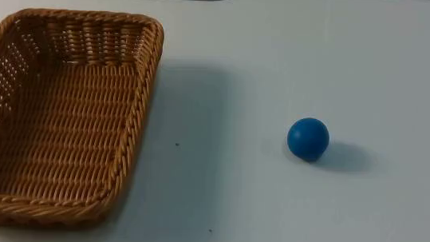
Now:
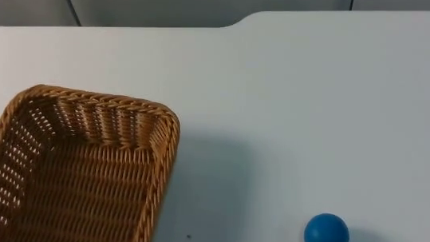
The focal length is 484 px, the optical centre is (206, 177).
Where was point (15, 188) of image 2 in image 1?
[7, 94]
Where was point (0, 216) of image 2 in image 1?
out of view
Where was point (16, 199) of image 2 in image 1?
[7, 105]
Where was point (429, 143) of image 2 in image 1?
[402, 83]
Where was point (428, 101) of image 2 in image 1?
[399, 55]
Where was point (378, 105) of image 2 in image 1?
[355, 56]
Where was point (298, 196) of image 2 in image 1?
[282, 118]
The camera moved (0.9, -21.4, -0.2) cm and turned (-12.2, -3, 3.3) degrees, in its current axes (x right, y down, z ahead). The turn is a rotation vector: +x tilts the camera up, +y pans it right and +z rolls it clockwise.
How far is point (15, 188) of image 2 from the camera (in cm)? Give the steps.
Same point in image 1: (7, 94)
Lens distortion: small
With the camera's turn undone = (7, 94) rotated by (12.2, 3, -3.3) degrees = (18, -3)
Shift in y = -3 - 188 = -191 px
Pixels from centre = -3 - 177 = -180 px
Depth = (focal length * move down - pixels from centre * move ahead) / shift = (484 * (-21.4) - (-180) * (-0.2)) / (-191) = (-10357.6 - 36) / (-191) = -10393.6 / (-191) = 54.4 cm
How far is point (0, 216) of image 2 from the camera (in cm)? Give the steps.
Same point in image 1: out of view, so can't triangulate
Depth: about 52.7 cm
